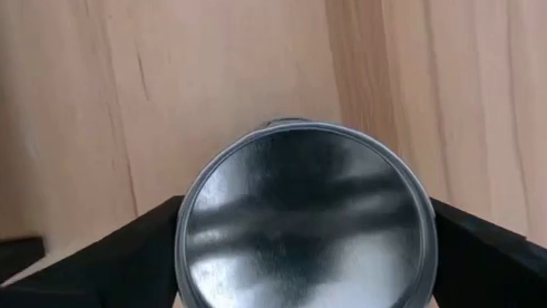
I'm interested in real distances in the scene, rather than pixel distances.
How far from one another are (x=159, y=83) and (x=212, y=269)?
12.1cm

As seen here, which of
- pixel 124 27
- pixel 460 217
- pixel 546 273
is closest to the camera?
pixel 546 273

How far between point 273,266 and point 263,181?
0.072 feet

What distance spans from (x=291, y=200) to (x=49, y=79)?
159mm

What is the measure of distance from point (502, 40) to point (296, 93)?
0.11 meters

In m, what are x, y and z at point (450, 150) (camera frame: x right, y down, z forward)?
(0.093, -0.002, 0.189)

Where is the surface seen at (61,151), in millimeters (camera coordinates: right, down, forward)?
(-112, -2, 189)

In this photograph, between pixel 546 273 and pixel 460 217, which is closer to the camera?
pixel 546 273

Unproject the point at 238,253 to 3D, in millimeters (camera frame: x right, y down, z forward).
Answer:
(-9, 25, 92)

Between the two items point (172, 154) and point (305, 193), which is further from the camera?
point (172, 154)

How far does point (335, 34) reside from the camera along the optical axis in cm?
18.1

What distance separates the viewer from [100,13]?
18.0cm

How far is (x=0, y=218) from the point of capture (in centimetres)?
19.2

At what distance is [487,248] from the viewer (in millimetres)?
74

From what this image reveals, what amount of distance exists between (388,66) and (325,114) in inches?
1.57

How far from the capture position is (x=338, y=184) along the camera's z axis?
93 mm

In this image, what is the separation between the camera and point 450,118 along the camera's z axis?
18.7cm

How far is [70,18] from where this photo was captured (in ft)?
0.59

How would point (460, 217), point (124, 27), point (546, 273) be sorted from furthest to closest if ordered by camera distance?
point (124, 27), point (460, 217), point (546, 273)

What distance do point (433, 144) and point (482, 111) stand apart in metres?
0.03

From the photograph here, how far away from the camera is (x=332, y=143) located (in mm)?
92

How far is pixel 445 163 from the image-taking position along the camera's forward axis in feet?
0.62

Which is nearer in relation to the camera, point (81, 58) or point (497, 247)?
point (497, 247)
